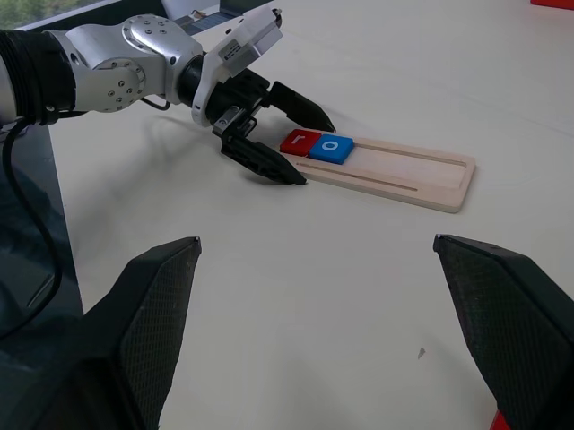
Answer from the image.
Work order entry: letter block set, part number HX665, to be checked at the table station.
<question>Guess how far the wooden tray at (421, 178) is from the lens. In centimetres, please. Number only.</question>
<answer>28.8</answer>
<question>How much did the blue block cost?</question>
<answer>I can't tell the blue block's price from a photo.</answer>
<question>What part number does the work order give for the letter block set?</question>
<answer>The work order gives the part number HX665.</answer>
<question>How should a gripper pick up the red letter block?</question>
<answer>Grip opposite sides gently and lift straight up.</answer>
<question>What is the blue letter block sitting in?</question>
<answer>A wooden tray</answer>
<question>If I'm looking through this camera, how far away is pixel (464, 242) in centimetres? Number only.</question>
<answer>9.1</answer>
